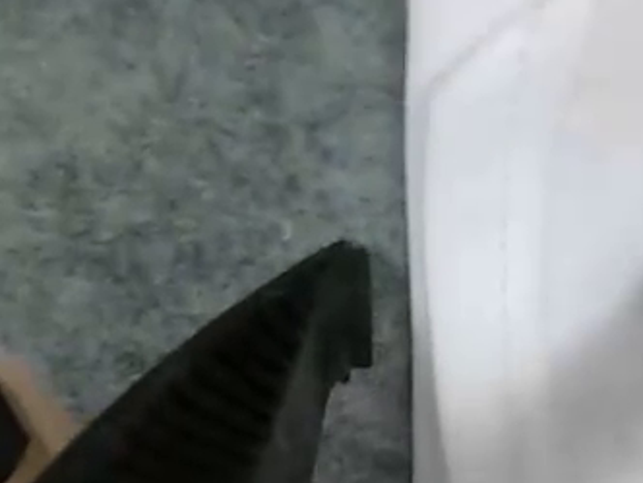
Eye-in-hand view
[request] what is distance of the spot at (x=421, y=425) to the camera
In inches, please. Roughly is fine.
[reply] Approx. 5 inches.
[request] Is distance camera to the spot at (x=190, y=142) smaller than 6 inches?
[reply] Yes.
[request] 6 inches — is the spot at (x=341, y=45) closer than that to the camera?
[reply] Yes.
[request] How far away from the viewer does the spot at (x=583, y=204) sit? In inches, please. Roughly is fine.
[reply] Approx. 4 inches.
[request] Does the spot at (x=4, y=20) fall at a range of less than 7 inches from the camera?
[reply] Yes.
[request] How long would a straight line from the spot at (x=421, y=425) to the spot at (x=320, y=121) be? In inches, please. Roughly is fine.
[reply] Approx. 2 inches.
[request] At what distance from the camera does the spot at (x=574, y=107) appear? In inches, please. Roughly is fine.
[reply] Approx. 4 inches.
[request] Guess how far the spot at (x=320, y=121) is from the lens. In inches, please. Roughly is fine.
[reply] Approx. 4 inches.
